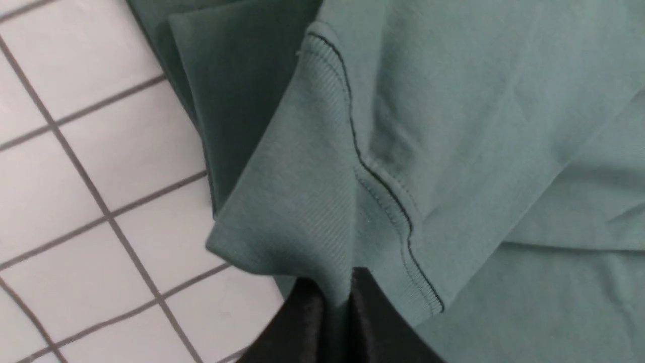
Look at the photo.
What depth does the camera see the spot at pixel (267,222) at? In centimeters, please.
Looks like 10.8 cm.
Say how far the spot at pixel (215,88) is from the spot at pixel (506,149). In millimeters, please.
Roughly 120 mm.
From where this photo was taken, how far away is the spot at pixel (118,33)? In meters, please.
Close to 0.166 m.
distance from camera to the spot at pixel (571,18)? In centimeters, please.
Estimated at 18.7 cm.
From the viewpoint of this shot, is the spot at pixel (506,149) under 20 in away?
yep
